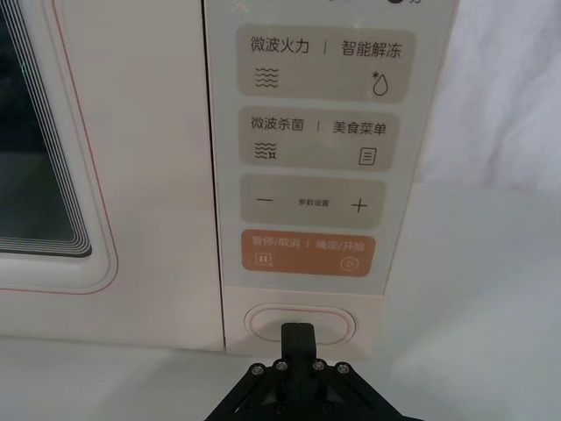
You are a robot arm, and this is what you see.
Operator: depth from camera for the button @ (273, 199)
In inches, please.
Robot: From the viewpoint of this photo, the button @ (273, 199) is 5.6in away.
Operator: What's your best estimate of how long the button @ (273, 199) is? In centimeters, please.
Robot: Lengthwise, the button @ (273, 199) comes in at around 5.8cm.
